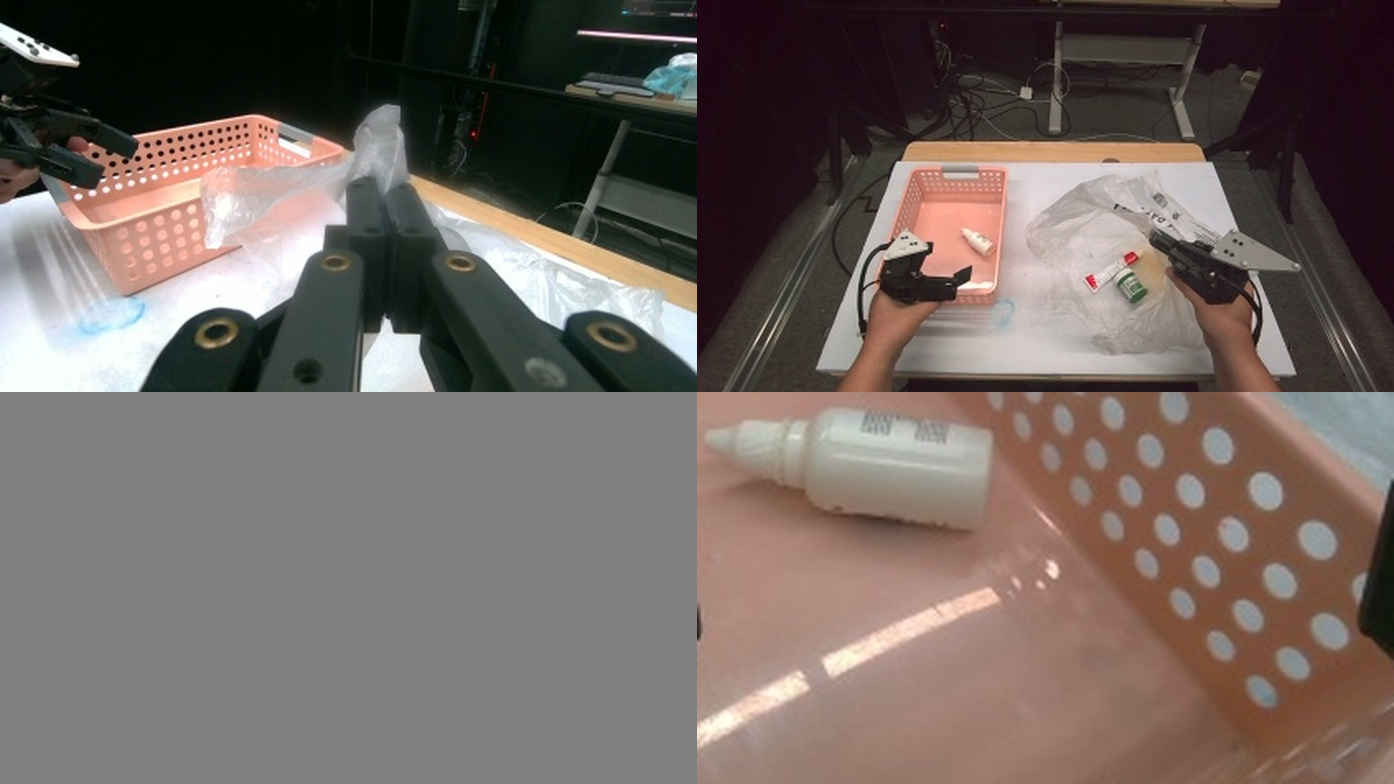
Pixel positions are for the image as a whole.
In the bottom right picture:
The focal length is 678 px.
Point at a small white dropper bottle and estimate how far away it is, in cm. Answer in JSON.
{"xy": [882, 465], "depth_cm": 18.9}
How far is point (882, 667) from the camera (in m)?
0.184
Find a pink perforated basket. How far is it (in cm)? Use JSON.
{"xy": [1146, 405], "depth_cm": 16.6}
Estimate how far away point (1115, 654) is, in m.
0.194
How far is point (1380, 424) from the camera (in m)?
0.271
